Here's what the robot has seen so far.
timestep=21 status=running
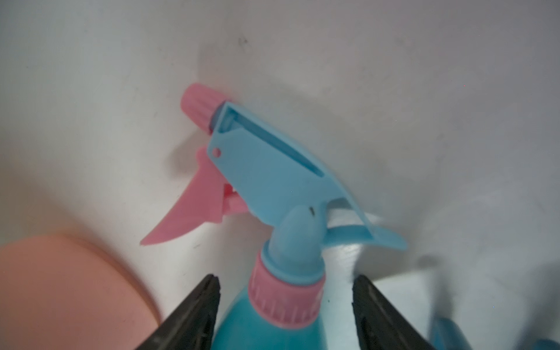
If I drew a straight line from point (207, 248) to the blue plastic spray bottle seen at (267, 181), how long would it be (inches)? As the crow flies, point (207, 248) to the blue plastic spray bottle seen at (267, 181) is 3.1 inches.
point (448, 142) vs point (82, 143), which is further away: For point (448, 142) versus point (82, 143), the deeper object is point (82, 143).
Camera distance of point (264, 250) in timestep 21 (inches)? Relative to the camera, point (264, 250) in timestep 21 sits at a depth of 2.9 inches.
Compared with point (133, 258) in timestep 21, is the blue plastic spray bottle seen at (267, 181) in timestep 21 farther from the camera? no
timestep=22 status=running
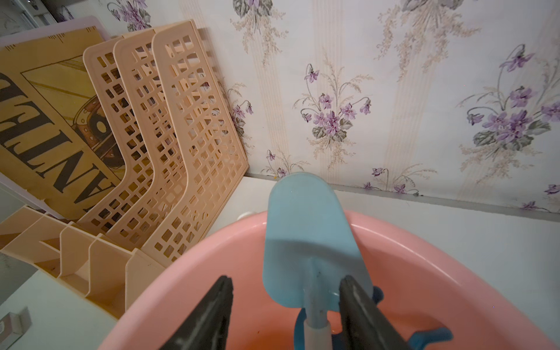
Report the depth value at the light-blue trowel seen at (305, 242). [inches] In camera coordinates, the light-blue trowel seen at (305, 242) has a depth of 5.2 inches.
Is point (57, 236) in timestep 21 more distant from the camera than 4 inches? yes
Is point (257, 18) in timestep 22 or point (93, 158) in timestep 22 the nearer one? Between point (257, 18) in timestep 22 and point (93, 158) in timestep 22, the one closer to the camera is point (257, 18) in timestep 22.
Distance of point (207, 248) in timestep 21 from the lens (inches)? By my estimate, point (207, 248) in timestep 21 is 5.0 inches from the camera.
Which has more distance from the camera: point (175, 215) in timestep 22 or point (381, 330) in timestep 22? Between point (381, 330) in timestep 22 and point (175, 215) in timestep 22, the more distant from the lens is point (175, 215) in timestep 22.
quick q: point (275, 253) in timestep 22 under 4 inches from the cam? no
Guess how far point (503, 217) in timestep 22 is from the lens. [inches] Looking through the camera, point (503, 217) in timestep 22 is about 11.5 inches away.
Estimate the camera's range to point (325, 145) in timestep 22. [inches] The depth of point (325, 145) in timestep 22 is 15.3 inches.
